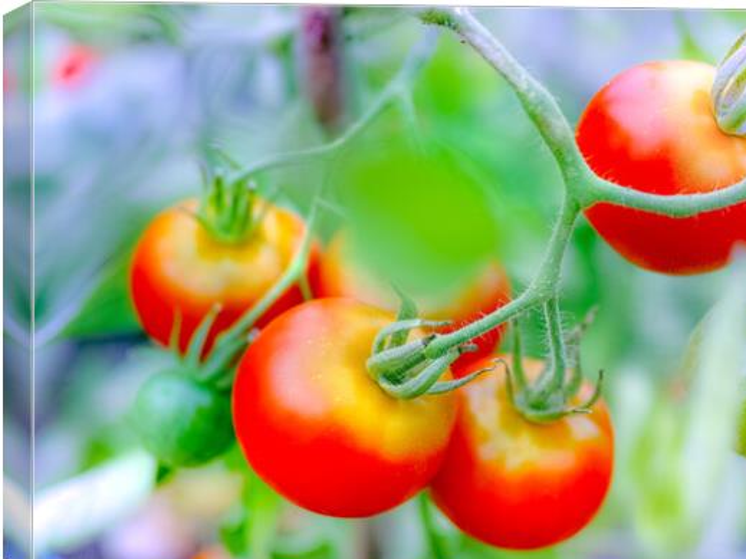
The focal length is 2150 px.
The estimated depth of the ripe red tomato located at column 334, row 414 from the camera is 36.7 cm.
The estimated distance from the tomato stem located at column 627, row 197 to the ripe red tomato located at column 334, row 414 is 6.2 cm.
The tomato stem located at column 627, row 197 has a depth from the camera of 35.4 cm.
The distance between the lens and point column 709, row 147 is 37.3 cm.
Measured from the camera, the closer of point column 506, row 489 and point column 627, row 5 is point column 506, row 489.
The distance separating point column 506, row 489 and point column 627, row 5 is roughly 12.7 cm.
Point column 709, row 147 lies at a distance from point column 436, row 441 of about 7.0 cm.
